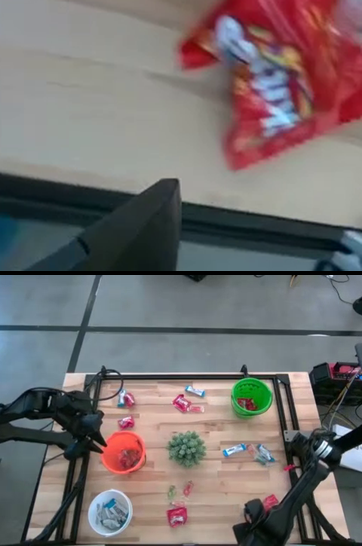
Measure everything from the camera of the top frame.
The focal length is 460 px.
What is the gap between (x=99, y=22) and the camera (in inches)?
6.32

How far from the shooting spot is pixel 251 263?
0.683 ft

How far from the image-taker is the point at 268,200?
0.194m

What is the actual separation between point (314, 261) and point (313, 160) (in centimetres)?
5.5

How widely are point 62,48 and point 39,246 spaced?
8.6 centimetres

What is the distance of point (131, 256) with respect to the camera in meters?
0.071

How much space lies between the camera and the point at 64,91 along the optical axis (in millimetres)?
173

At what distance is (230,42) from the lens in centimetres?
14.7

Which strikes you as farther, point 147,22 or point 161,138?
point 161,138

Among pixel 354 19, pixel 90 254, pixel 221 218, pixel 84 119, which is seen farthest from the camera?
pixel 221 218

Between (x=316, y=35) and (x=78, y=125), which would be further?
(x=78, y=125)

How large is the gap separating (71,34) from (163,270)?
101 mm

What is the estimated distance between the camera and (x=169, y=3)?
0.515ft

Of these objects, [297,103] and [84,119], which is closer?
[297,103]

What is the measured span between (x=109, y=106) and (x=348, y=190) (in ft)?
0.347

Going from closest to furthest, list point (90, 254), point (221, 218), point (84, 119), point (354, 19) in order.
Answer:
1. point (90, 254)
2. point (354, 19)
3. point (84, 119)
4. point (221, 218)

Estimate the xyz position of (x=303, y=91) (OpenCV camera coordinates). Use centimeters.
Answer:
(4.3, -1.5, 15.4)

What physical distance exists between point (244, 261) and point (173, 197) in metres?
0.124

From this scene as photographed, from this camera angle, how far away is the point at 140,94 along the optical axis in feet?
0.566

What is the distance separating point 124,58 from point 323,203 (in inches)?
4.07

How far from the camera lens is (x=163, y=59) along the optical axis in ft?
0.546

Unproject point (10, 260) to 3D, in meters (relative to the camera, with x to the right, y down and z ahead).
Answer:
(-0.070, 0.053, 0.205)

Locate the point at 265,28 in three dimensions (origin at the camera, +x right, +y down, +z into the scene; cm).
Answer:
(2.7, -3.4, 14.4)
